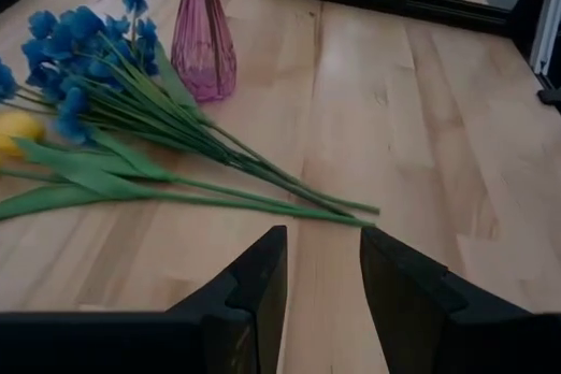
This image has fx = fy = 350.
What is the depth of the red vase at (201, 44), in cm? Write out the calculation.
Actual span ≈ 5.8 cm
Endpoints: (172, 44), (232, 44)
Span in the image = 232 - 172 = 60 px
Depth = focal length · actual span / span in the image = 350 · 5.8 / 60 = 33.8 cm
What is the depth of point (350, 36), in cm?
50.8
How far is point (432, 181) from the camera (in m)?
0.343
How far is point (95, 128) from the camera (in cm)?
30.0
